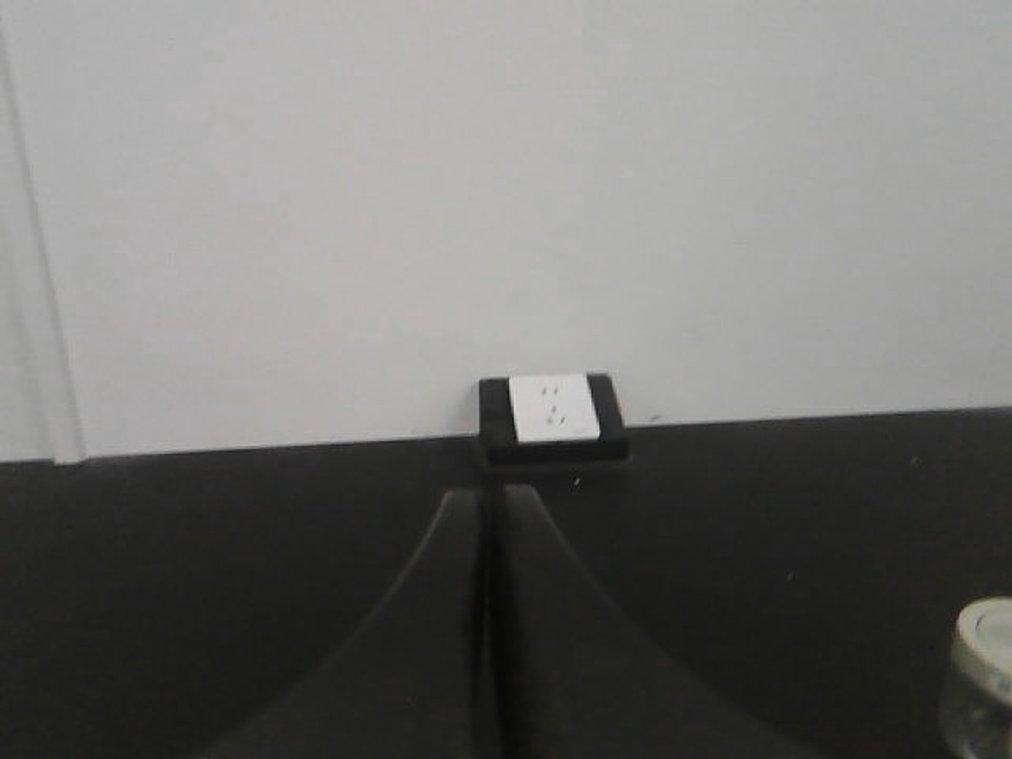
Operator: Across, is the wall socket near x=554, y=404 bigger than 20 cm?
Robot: No
